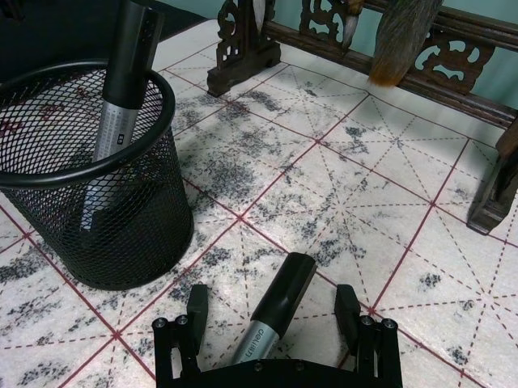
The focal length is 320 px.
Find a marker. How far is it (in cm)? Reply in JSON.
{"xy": [273, 313], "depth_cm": 16.2}
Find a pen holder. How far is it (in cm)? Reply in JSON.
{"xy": [137, 238], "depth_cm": 15.9}
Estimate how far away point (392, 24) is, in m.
0.193
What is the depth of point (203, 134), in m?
0.274
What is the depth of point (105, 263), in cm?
16.2
